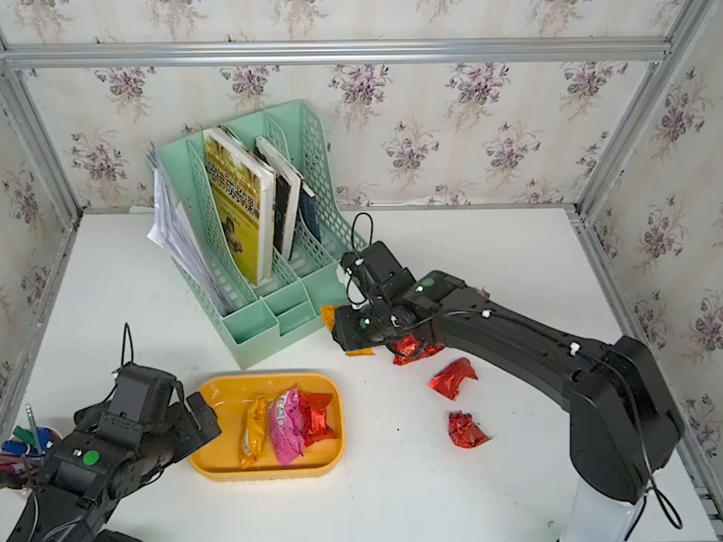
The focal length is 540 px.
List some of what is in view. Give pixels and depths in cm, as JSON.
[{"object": "dark blue book", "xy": [310, 215], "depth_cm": 105.8}, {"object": "black white book", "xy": [286, 180], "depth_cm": 98.3}, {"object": "white paper stack", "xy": [168, 229], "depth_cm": 79.6}, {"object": "yellow cover book", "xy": [244, 187], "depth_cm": 94.6}]
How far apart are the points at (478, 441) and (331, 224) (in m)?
0.527
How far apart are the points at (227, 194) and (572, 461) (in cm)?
71.0
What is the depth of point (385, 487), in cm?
84.6
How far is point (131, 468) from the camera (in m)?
0.551
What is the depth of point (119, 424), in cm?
58.8
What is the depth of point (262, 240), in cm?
99.6
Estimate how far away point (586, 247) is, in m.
1.197
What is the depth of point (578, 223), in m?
1.262
